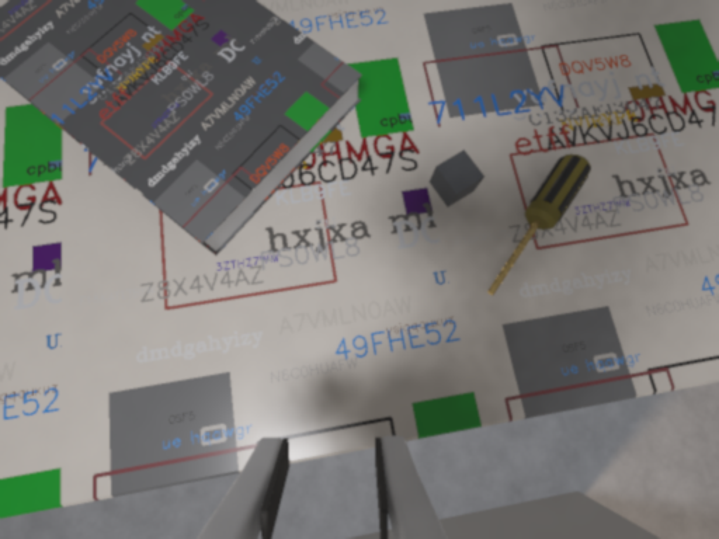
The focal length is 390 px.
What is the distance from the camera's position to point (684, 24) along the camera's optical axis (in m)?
0.31

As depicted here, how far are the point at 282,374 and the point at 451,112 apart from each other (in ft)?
0.71

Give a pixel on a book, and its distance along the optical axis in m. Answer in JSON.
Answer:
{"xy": [180, 97], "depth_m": 0.250}

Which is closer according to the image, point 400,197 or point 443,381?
point 443,381

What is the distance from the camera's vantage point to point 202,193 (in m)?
0.23

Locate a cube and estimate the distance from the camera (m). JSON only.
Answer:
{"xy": [455, 178], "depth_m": 0.246}

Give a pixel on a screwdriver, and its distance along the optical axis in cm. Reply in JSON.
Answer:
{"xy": [549, 204], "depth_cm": 24.5}

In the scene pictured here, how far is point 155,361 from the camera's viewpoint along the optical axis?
237 millimetres

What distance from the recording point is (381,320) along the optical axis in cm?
24.6

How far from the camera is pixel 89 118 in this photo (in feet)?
0.80

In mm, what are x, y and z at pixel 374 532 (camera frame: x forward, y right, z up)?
(920, 35, -629)

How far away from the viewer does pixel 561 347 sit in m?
0.24

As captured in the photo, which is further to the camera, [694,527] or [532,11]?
[694,527]

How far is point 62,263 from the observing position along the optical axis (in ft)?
0.82

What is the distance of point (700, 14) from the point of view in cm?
30.9

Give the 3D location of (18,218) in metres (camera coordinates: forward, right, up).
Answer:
(0.256, -0.226, 0.034)

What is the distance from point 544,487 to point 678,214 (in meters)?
0.93

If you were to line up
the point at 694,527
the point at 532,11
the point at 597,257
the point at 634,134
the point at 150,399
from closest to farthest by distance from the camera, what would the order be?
1. the point at 150,399
2. the point at 597,257
3. the point at 634,134
4. the point at 532,11
5. the point at 694,527

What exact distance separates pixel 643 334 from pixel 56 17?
444mm

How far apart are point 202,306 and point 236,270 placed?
0.102 ft
